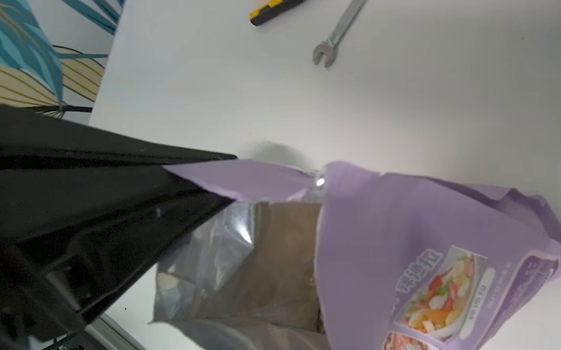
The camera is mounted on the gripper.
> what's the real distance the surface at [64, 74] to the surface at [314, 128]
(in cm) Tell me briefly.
Close to 52.5 centimetres.
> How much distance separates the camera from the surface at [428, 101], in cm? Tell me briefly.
Looks like 32.0 centimetres.
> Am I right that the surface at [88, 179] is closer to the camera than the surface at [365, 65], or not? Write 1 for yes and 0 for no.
1
